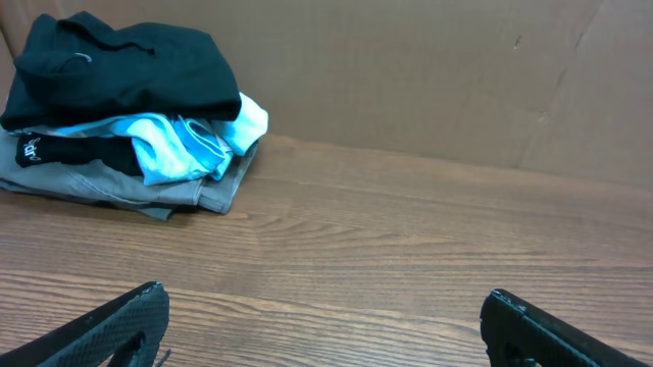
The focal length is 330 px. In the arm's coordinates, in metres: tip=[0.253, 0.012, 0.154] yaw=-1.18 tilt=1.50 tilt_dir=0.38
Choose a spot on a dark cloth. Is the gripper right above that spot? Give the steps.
Dark cloth: pixel (98, 72)
Spot straight below the gripper: below the picture
Error right in the picture ≈ -0.218 m
Error up in the picture ≈ 0.261 m
Picture right, in the arm's axes = (cos(yaw), sin(yaw)) = (cos(-1.18), sin(-1.18)) = (0.381, -0.925)
Picture up, in the arm's axes = (-sin(yaw), cos(yaw)) = (0.925, 0.381)
Move = error right × picture right + error up × picture up = -0.218 × (0.381, -0.925) + 0.261 × (0.925, 0.381) = (0.158, 0.301) m
Target = tip + move = (0.253, 0.012) + (0.158, 0.301) = (0.411, 0.313) m
Distance to move = √(0.158² + 0.301²) = 0.340 m
Lined up (within 0.02 m)? 0.340 ≥ 0.02, so no
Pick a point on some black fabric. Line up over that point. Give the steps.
Black fabric: pixel (42, 148)
Spot straight below the gripper: below the picture
Error right in the picture ≈ -0.279 m
Error up in the picture ≈ 0.245 m
Picture right, in the arm's axes = (cos(yaw), sin(yaw)) = (cos(-1.18), sin(-1.18)) = (0.381, -0.925)
Picture up, in the arm's axes = (-sin(yaw), cos(yaw)) = (0.925, 0.381)
Move = error right × picture right + error up × picture up = -0.279 × (0.381, -0.925) + 0.245 × (0.925, 0.381) = (0.120, 0.351) m
Target = tip + move = (0.253, 0.012) + (0.120, 0.351) = (0.373, 0.363) m
Distance to move = √(0.120² + 0.351²) = 0.371 m
Lined up already (within 0.02 m)? 0.371 ≥ 0.02, so no
